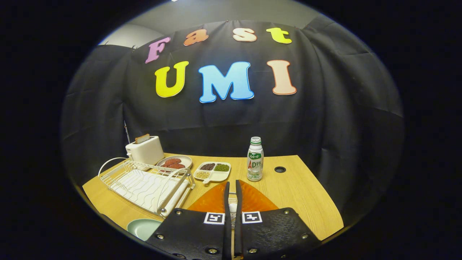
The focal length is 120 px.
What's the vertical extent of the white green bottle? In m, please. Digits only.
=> 0.198
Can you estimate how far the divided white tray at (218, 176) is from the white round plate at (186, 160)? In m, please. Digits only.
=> 0.249
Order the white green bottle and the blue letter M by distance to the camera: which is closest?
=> white green bottle
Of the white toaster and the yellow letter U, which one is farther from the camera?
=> yellow letter U
